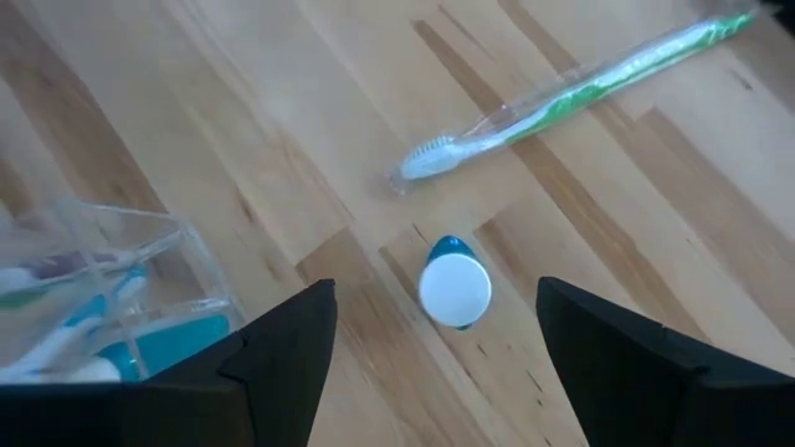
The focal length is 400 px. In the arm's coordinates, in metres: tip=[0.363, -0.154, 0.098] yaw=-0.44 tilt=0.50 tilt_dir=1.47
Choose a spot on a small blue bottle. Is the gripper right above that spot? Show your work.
Small blue bottle: at (454, 289)
Spot straight below the gripper: (448, 289)
Error right in the image ≈ 0.001 m
Error up in the image ≈ 0.000 m
Image right, in the arm's axes = (cos(yaw), sin(yaw)) = (cos(-0.44), sin(-0.44)) = (0.905, -0.426)
Image up, in the arm's axes = (-sin(yaw), cos(yaw)) = (0.426, 0.905)
Move = error right * image right + error up * image up = 0.001 * (0.905, -0.426) + 0.000 * (0.426, 0.905) = (0.001, 0.000) m
New position = tip + move = (0.363, -0.154) + (0.001, 0.000) = (0.364, -0.154) m
Distance to move = sqrt(0.001^2 + 0.000^2) = 0.001 m
Lined up (within 0.02 m)? 0.001 < 0.02, so yes
